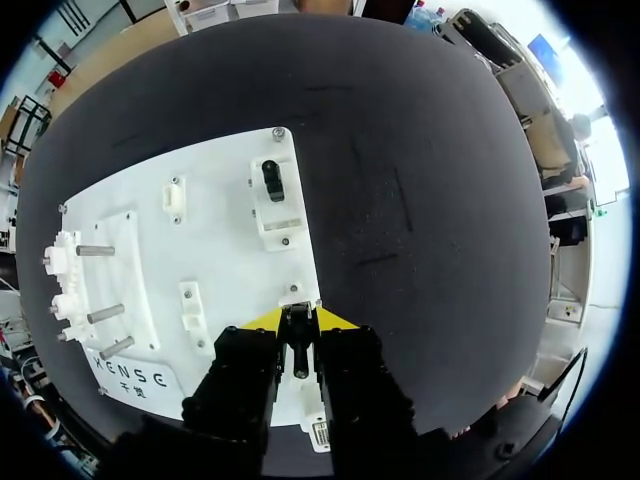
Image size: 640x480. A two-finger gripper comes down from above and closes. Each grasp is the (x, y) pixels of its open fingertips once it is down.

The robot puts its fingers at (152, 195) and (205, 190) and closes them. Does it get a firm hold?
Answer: Yes

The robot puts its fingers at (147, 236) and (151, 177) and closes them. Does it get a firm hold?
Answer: No

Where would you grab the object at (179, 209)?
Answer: [[158, 205], [195, 199]]

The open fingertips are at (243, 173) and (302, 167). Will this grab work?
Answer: Yes

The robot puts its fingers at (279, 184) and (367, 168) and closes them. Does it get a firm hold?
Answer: No

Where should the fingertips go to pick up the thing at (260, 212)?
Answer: [[242, 187], [307, 187]]

